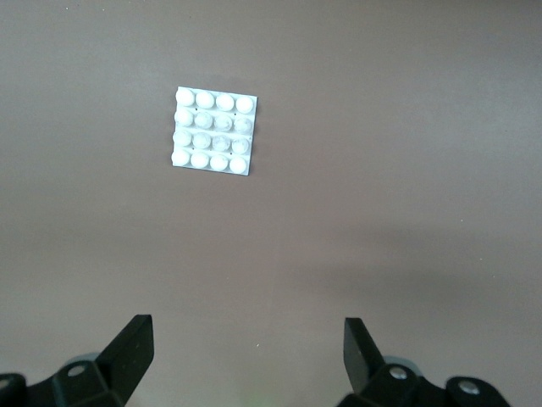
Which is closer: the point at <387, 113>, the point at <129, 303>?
point at <387, 113>
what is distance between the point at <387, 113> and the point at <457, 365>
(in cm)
48.4
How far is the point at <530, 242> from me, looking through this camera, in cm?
55.8
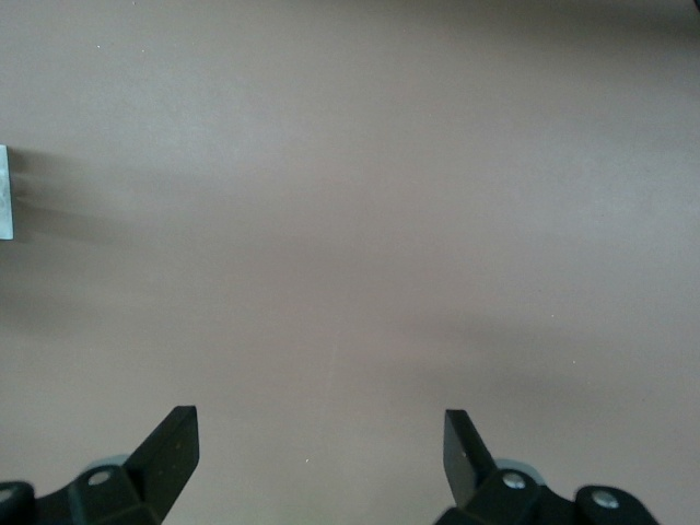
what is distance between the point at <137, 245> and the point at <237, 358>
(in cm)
21.5
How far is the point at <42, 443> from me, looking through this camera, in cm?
63.7
